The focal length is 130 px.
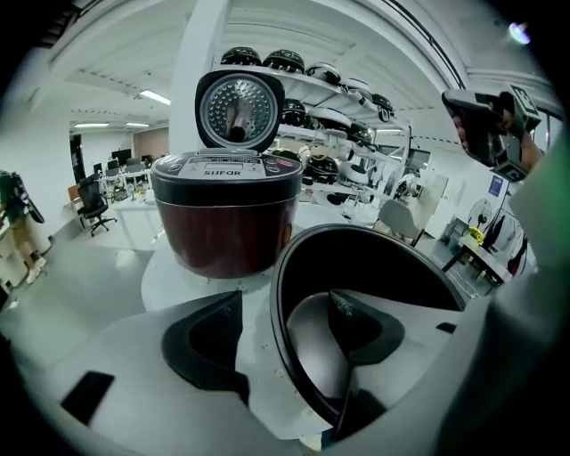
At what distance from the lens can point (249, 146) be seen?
393mm

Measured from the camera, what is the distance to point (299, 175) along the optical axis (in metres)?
0.165

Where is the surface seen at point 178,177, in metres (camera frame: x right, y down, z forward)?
(-0.099, -0.047, 0.104)

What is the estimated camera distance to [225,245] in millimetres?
146

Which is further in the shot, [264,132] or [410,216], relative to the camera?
[410,216]

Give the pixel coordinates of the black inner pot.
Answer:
(382, 267)

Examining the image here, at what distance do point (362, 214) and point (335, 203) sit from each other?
0.608 meters

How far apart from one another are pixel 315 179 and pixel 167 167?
1.269 meters

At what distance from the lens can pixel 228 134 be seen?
357mm

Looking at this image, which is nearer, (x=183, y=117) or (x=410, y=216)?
(x=183, y=117)

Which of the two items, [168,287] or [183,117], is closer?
[168,287]

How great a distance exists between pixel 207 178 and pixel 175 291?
0.788ft

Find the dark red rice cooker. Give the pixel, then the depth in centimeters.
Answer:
(223,215), 12.6 centimeters

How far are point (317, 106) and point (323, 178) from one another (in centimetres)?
90.9

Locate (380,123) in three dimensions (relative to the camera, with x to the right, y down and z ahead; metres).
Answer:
(1.163, -1.263, 1.179)

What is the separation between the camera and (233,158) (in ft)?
0.469

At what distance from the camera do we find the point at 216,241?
0.140m

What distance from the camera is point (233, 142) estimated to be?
374mm

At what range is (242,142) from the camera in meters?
0.382
